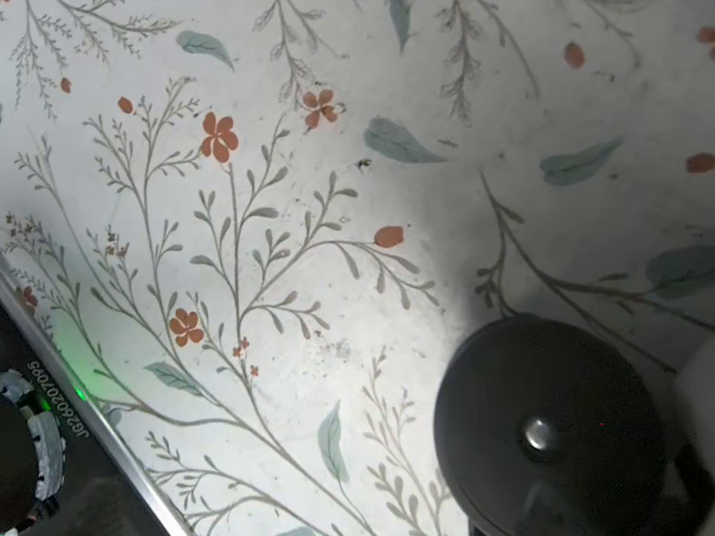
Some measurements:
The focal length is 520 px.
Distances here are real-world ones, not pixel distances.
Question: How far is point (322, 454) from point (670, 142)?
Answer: approx. 16.0 cm

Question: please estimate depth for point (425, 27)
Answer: approx. 18.5 cm

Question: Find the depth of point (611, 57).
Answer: approx. 17.0 cm

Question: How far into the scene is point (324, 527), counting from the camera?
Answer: approx. 21.4 cm

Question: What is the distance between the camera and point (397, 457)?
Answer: approx. 20.3 cm

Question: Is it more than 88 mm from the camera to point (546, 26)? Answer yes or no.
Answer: yes

